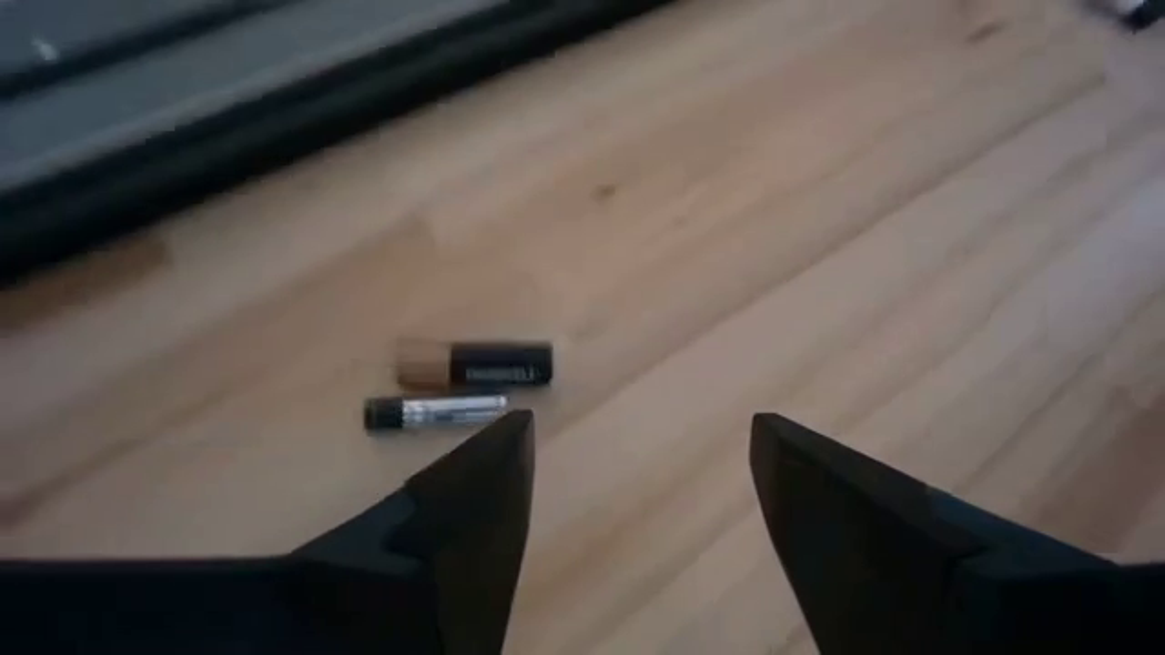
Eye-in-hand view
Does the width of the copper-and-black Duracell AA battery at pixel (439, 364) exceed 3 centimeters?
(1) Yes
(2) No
(2) No
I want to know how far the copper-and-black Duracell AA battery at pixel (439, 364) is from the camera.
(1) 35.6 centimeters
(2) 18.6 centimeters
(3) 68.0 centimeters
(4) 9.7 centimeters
(2) 18.6 centimeters
